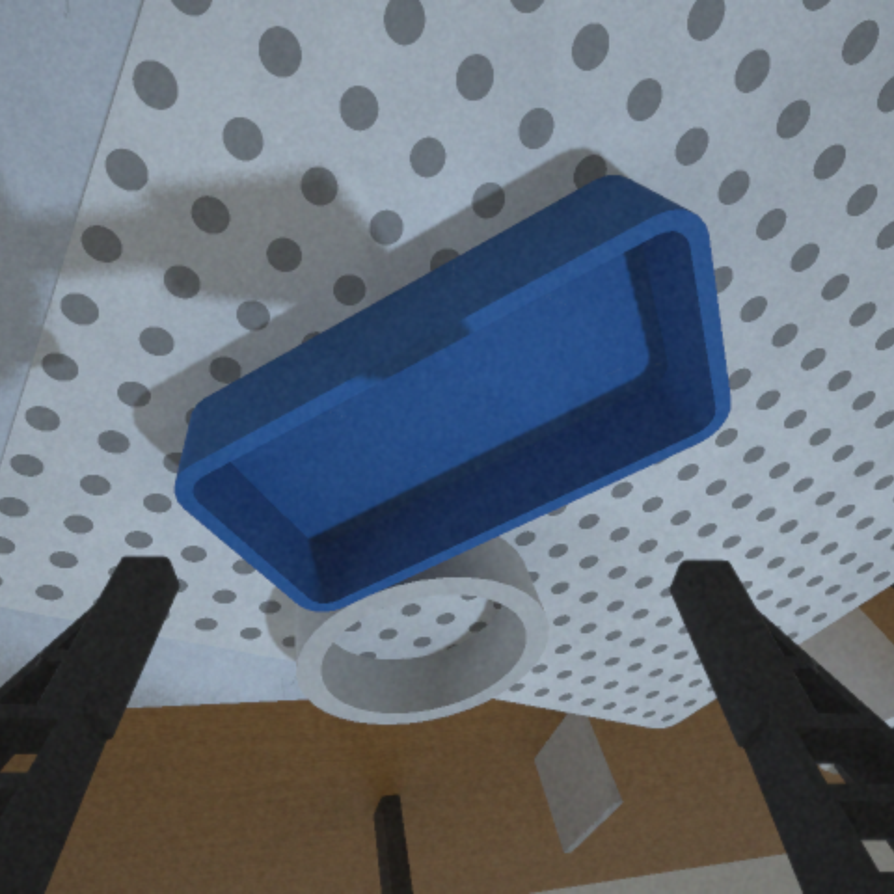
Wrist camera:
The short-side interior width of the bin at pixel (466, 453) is 0.060 metres.
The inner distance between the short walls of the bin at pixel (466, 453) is 0.124 metres.
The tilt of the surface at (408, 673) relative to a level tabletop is 90 deg.
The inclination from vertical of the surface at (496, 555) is 0 deg.
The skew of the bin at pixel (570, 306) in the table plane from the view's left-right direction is 24 deg.
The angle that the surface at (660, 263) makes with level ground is 90 deg.
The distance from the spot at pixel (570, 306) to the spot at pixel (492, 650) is 0.149 metres.
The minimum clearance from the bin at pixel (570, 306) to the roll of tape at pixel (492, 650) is 0.005 metres.
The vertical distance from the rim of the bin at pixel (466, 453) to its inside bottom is 0.024 metres.
